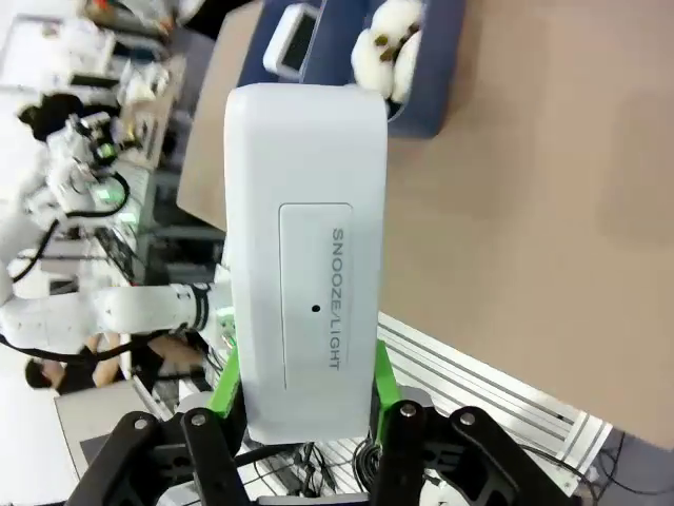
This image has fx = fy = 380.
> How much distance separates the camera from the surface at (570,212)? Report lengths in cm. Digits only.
35
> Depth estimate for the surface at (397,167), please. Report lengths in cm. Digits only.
52
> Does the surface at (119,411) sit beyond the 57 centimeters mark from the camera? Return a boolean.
True
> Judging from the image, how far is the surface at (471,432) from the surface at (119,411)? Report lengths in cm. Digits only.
129
